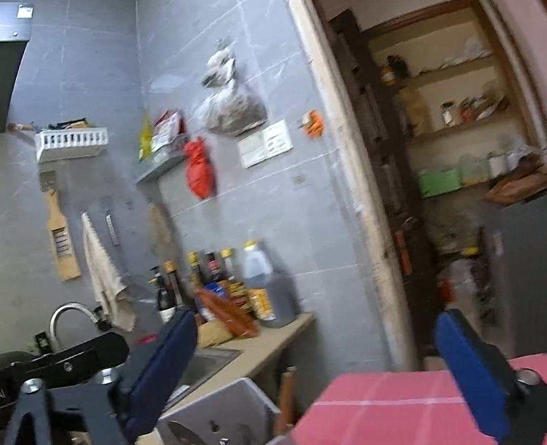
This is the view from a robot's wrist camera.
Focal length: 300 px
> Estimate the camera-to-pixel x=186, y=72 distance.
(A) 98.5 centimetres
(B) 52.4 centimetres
A
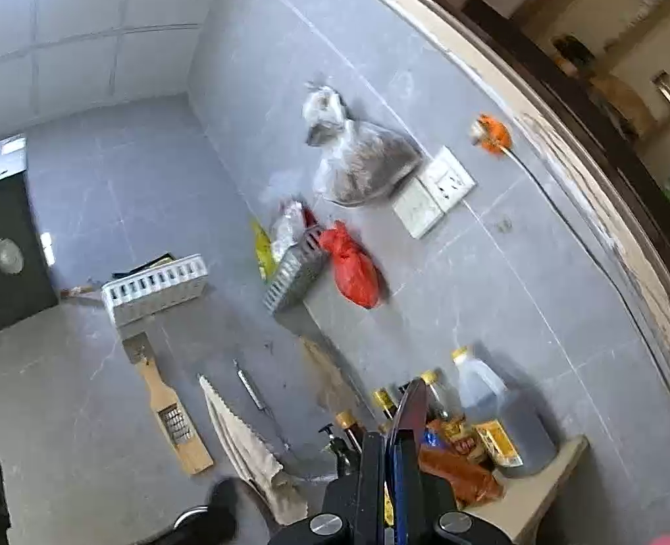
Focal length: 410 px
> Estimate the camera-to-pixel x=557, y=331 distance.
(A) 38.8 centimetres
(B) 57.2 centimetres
B
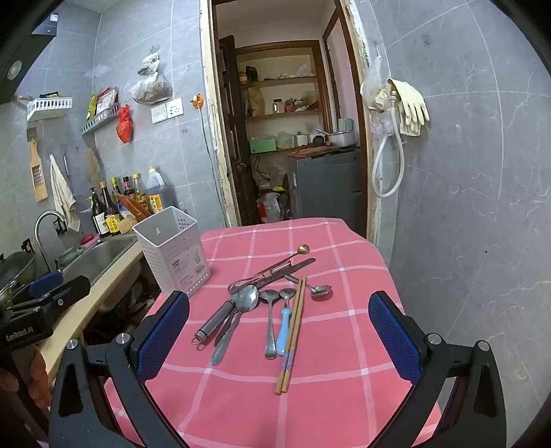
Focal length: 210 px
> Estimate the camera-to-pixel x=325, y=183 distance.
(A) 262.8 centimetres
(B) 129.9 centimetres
B
